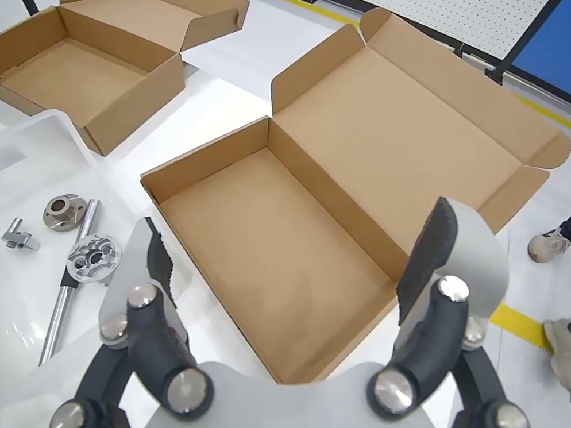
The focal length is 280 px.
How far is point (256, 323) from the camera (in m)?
0.34
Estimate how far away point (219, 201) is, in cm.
41.4
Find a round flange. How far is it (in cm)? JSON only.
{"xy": [65, 211], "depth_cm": 35.4}
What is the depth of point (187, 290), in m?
0.34
